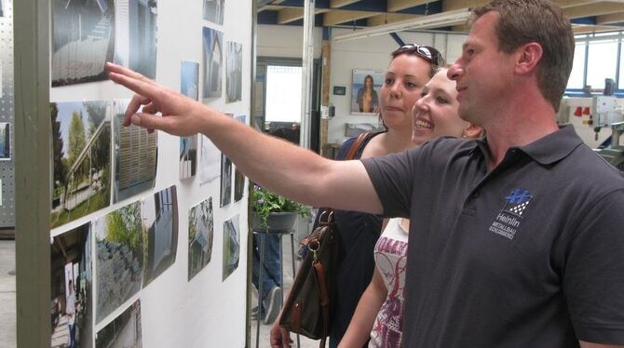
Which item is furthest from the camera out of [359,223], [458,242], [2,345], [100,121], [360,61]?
[360,61]

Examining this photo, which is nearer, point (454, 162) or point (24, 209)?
point (24, 209)

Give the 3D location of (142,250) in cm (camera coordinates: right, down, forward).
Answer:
(-34, 15, 127)

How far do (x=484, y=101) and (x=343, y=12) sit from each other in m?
9.84

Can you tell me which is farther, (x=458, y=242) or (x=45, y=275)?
(x=458, y=242)

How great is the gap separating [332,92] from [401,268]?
1096 cm

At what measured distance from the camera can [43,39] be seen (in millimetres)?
867

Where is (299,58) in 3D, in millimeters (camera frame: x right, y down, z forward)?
(-241, -2220, 12195)

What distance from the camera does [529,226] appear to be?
3.68 feet

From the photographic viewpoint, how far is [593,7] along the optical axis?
8.95 meters

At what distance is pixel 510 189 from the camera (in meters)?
1.19

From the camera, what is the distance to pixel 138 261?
49.0 inches

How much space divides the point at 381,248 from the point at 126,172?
2.69ft

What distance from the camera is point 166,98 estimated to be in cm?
111

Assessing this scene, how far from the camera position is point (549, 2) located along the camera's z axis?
126 centimetres

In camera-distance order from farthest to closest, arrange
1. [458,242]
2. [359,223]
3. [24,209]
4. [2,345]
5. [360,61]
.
[360,61], [2,345], [359,223], [458,242], [24,209]

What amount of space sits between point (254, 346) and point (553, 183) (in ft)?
10.2

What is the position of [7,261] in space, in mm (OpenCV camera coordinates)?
(-2756, 798, 5773)

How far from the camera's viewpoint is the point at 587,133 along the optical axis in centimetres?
1128

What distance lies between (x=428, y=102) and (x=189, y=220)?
78 centimetres

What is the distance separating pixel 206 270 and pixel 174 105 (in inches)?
27.4

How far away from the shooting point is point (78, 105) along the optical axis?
38.3 inches

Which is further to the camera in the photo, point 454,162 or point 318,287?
point 318,287
